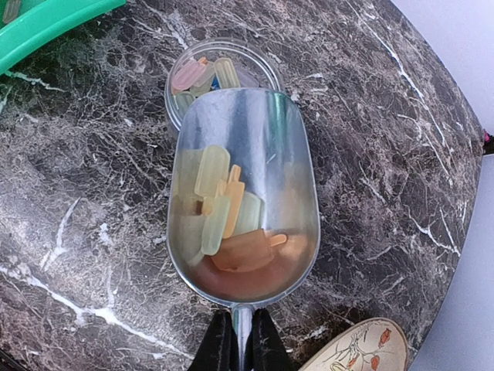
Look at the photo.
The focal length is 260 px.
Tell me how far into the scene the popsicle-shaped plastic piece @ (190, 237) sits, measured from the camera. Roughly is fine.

10cm

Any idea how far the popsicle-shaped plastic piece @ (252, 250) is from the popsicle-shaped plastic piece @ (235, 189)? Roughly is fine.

3cm

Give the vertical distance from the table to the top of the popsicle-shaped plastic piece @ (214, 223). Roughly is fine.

12cm

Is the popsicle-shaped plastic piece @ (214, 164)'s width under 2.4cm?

yes

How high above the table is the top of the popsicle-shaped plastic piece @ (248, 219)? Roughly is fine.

12cm

